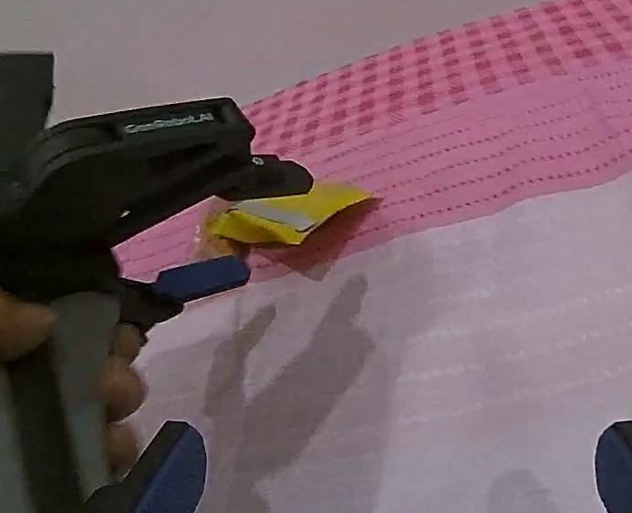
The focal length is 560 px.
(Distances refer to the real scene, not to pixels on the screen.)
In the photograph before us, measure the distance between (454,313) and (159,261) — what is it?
261 mm

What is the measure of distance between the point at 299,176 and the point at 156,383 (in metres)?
0.16

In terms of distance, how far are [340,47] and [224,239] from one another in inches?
10.89

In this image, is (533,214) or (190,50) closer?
(533,214)

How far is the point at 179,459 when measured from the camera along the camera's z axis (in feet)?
0.33

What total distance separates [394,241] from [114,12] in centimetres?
43.2

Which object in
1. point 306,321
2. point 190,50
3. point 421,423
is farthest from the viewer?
point 190,50

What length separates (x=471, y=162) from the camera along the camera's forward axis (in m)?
0.34

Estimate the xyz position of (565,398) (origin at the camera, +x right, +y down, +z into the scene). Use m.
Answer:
(0.097, 0.056, 0.200)

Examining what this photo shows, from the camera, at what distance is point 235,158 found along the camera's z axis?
8.64 inches

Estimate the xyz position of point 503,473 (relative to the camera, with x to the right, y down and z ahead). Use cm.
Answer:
(6.8, 8.1, 19.0)

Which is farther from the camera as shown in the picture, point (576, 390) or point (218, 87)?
point (218, 87)

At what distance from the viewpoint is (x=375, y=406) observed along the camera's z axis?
243 millimetres

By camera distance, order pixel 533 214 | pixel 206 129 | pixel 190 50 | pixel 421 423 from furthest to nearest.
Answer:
pixel 190 50 > pixel 533 214 > pixel 421 423 > pixel 206 129

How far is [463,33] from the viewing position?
488mm

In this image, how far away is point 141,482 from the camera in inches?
3.51

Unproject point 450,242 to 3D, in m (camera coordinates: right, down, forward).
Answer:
(0.072, -0.007, 0.294)

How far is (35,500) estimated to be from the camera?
0.434 feet

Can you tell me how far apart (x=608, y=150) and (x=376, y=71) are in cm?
27.4

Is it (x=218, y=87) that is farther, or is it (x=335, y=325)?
(x=218, y=87)

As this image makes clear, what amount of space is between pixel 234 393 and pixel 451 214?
155mm

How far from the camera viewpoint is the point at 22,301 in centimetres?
16.6

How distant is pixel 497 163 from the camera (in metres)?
0.32
